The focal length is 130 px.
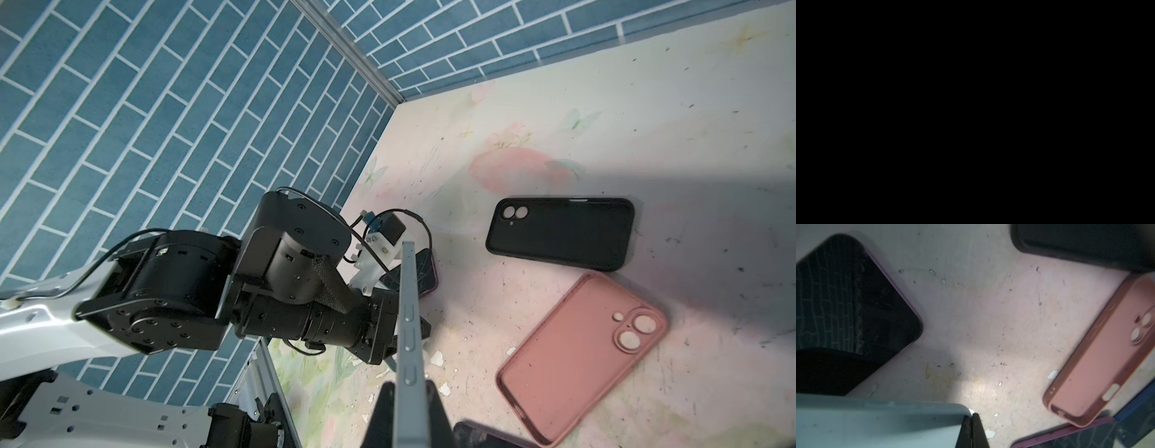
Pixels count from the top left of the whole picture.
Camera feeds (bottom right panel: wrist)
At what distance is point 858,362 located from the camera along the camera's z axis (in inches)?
3.69

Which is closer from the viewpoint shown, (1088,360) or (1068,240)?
(1068,240)

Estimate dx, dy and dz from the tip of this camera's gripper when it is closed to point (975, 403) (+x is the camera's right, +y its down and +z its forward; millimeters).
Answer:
(6, 2, 33)

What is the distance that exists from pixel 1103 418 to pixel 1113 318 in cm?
12.6

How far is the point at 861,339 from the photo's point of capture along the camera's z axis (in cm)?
9.0

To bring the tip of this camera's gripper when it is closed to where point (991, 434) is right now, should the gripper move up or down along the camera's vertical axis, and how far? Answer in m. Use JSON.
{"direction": "down", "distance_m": 0.042}

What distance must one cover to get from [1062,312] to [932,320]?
0.119m

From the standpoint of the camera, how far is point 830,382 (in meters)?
0.095

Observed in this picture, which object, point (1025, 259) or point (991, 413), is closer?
point (1025, 259)

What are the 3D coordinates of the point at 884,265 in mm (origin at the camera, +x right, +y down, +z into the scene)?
(-59, -51, 85)

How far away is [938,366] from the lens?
11.0 centimetres

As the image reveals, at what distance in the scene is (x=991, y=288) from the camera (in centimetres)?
10.1

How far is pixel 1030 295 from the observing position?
10.8 cm

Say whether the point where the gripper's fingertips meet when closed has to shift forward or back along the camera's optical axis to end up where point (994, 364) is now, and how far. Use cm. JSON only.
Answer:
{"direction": "forward", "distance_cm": 2.5}

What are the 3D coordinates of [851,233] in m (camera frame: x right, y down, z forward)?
(-0.074, -0.066, 0.078)

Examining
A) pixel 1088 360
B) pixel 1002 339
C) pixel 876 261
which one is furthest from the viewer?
pixel 1088 360

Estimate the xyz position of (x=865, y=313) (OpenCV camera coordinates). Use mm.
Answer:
(-70, -21, 84)

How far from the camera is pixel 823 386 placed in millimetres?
95

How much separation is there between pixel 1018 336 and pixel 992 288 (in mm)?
47

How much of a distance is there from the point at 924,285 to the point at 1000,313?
6.4cm

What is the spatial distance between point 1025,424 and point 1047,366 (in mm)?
69

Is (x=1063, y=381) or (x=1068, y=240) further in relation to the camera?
(x=1063, y=381)

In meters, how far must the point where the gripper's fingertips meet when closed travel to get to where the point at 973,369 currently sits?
0.038

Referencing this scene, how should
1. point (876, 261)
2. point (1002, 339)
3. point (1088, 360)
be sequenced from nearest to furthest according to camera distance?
point (876, 261) → point (1002, 339) → point (1088, 360)

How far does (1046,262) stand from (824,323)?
0.166m

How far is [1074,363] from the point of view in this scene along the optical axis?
13.0cm

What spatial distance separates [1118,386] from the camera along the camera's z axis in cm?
15.2
